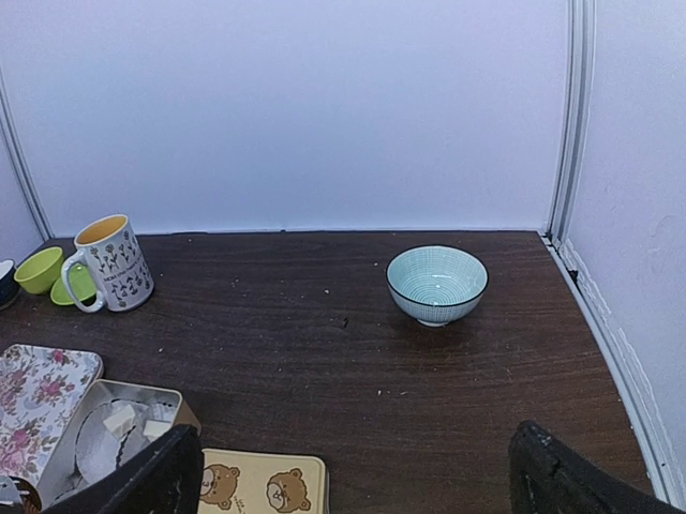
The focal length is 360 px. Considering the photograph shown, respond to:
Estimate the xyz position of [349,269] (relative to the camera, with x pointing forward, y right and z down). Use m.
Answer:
(0.510, 0.003, 0.020)

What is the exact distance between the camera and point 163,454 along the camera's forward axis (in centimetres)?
7.3

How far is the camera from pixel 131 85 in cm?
52.8

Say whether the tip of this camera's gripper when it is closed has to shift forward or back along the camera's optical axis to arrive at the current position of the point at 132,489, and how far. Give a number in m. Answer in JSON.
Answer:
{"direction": "back", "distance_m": 0.034}

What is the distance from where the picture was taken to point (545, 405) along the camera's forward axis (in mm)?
290

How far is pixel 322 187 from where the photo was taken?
59.8 centimetres

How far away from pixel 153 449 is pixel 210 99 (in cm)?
57.9

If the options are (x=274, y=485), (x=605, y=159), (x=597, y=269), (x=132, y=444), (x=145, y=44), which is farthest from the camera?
(x=145, y=44)

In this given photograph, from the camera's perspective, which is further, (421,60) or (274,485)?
(421,60)

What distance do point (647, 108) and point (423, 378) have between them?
1.298 feet

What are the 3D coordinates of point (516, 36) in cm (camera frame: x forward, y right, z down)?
(42.4, 24.4, -31.7)

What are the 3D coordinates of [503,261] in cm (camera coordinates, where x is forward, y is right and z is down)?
(49.6, 22.5, 1.0)

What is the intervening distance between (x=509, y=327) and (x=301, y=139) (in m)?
0.409

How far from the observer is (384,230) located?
0.599m

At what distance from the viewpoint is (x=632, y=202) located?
351 mm

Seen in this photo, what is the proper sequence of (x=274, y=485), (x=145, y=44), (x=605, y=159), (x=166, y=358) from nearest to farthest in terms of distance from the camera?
1. (x=274, y=485)
2. (x=166, y=358)
3. (x=605, y=159)
4. (x=145, y=44)

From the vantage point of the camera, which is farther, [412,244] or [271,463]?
[412,244]

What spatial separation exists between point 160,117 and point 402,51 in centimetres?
42.6

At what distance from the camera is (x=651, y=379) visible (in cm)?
29.8

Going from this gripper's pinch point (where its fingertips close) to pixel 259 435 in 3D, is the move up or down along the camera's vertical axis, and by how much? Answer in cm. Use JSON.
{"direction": "down", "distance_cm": 10.9}

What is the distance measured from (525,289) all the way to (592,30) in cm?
38.8

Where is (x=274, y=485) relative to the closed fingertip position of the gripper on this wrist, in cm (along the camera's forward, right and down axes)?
(15.0, -5.9, 12.7)

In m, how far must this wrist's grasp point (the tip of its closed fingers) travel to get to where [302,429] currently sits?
0.236

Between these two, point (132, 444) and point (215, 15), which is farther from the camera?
point (215, 15)

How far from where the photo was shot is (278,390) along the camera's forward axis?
1.119 feet

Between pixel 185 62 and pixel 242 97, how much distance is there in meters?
0.123

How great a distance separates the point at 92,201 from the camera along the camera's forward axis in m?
0.674
